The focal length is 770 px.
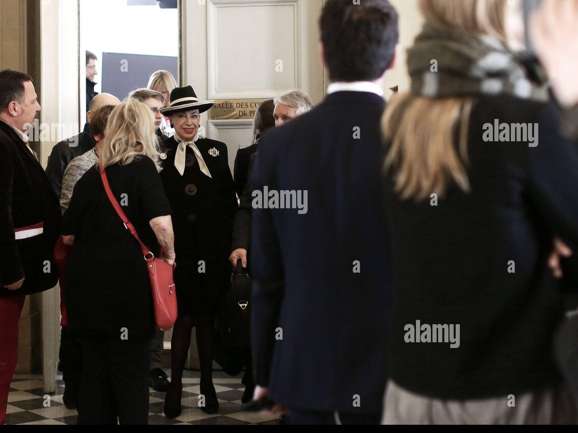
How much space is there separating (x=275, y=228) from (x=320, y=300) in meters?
0.23

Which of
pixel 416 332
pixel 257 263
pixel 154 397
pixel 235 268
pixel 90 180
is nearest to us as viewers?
pixel 416 332

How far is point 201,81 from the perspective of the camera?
566cm

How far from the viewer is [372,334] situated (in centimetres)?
184

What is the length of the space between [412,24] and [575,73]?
3190mm

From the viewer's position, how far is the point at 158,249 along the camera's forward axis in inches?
134

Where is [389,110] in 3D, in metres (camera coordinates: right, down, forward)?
(0.22, -0.23, 1.69)

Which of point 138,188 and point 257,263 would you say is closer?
point 257,263

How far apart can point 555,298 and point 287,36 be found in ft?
14.3

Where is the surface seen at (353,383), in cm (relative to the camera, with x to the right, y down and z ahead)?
(16, 41, 186)

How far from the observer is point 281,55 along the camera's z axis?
5602 millimetres

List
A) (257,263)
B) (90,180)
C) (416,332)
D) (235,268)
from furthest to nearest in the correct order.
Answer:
(235,268), (90,180), (257,263), (416,332)

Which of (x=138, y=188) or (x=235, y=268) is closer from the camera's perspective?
(x=138, y=188)

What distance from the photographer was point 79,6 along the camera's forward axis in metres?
5.44

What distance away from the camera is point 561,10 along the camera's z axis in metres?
1.66

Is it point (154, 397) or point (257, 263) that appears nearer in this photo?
point (257, 263)

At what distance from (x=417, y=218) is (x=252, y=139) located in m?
3.50

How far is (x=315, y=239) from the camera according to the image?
6.19 ft

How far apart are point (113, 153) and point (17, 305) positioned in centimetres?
98

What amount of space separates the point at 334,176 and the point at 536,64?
52cm

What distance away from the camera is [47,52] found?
5035 mm

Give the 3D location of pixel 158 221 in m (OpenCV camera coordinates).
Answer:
(-0.56, 0.02, 3.29)

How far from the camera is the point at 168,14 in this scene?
10337 mm
